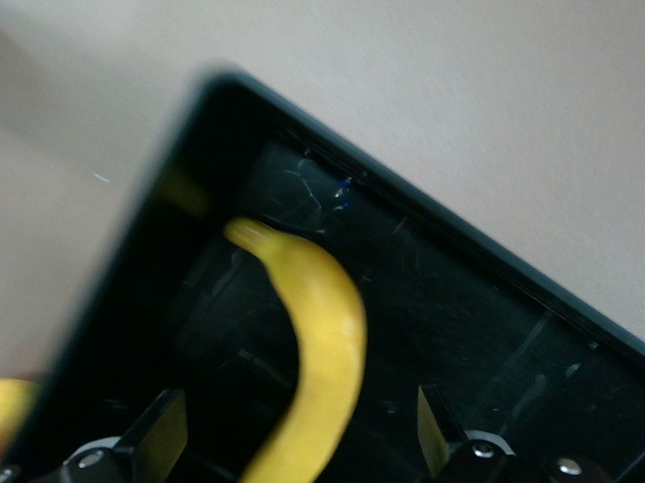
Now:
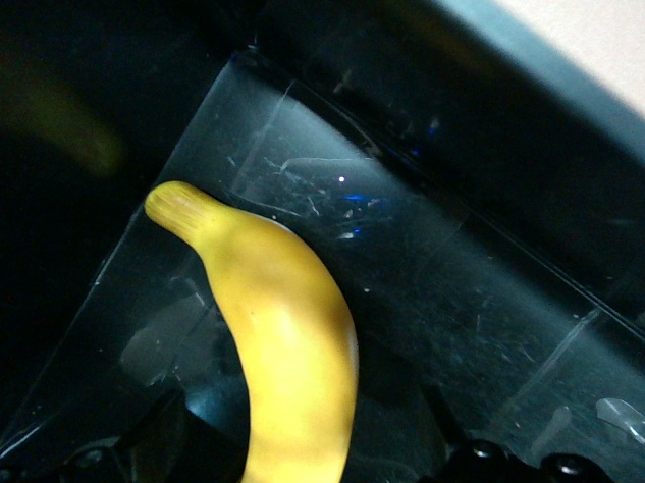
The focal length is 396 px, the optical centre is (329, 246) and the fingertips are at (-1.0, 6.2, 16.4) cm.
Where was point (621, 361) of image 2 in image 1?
[576, 343]
